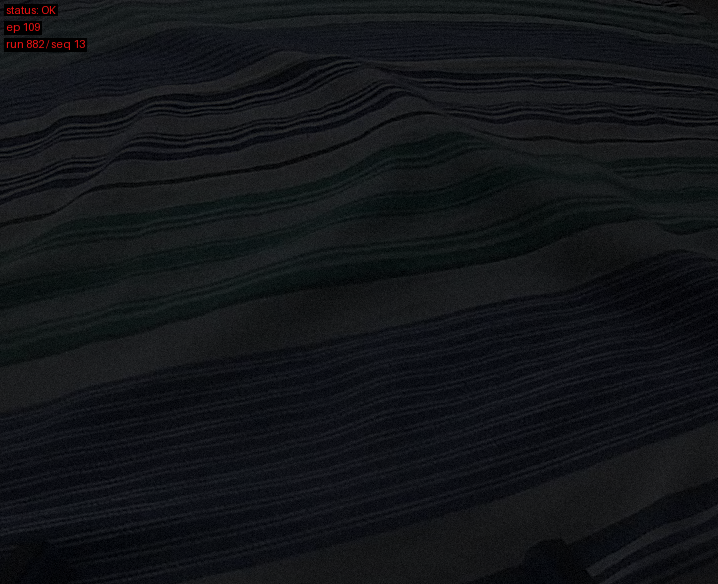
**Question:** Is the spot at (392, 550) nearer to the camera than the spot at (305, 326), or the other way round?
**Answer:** spot at (392, 550)

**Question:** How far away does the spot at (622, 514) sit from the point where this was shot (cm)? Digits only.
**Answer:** 12.2

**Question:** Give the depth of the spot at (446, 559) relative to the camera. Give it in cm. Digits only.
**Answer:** 11.3

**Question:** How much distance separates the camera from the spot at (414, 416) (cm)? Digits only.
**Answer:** 13.6

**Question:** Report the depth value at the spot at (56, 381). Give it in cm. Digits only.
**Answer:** 13.5

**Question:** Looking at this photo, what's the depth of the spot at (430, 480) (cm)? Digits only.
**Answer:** 12.5

